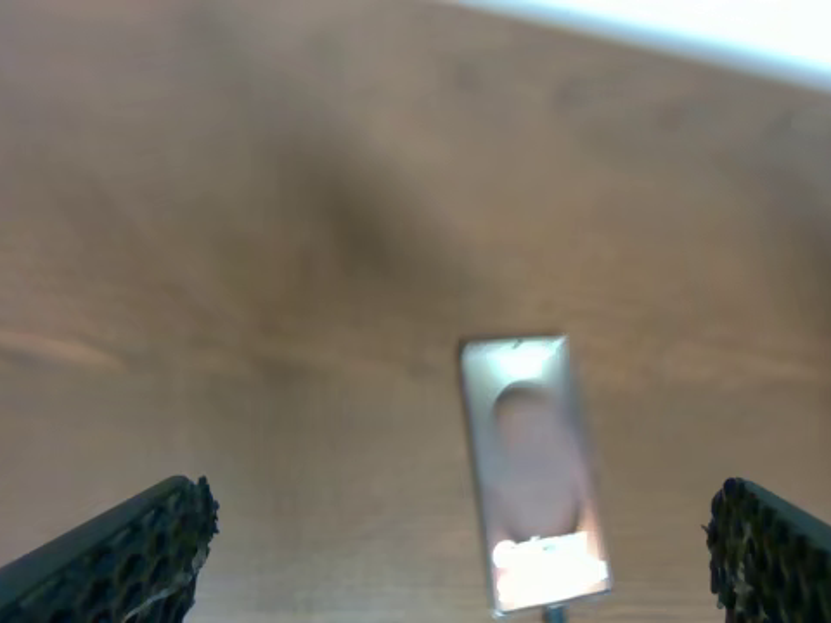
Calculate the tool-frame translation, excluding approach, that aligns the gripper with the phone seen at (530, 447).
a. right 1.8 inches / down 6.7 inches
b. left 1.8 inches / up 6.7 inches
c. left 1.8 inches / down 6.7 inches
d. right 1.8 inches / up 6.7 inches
a. right 1.8 inches / down 6.7 inches

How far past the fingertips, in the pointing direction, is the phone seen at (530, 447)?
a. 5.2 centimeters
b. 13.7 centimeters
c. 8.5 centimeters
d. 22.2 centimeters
d. 22.2 centimeters

